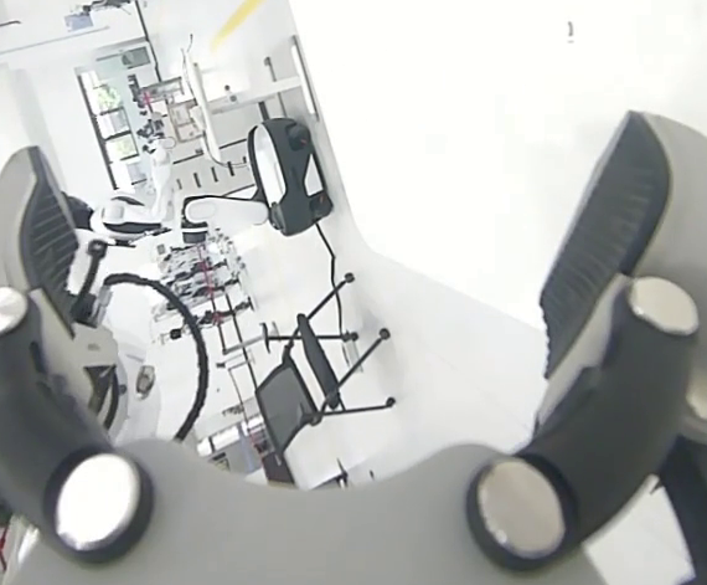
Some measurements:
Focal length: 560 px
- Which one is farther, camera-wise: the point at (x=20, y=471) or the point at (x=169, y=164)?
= point at (x=169, y=164)
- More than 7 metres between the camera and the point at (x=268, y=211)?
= no
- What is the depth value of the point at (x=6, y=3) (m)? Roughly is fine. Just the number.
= 5.4
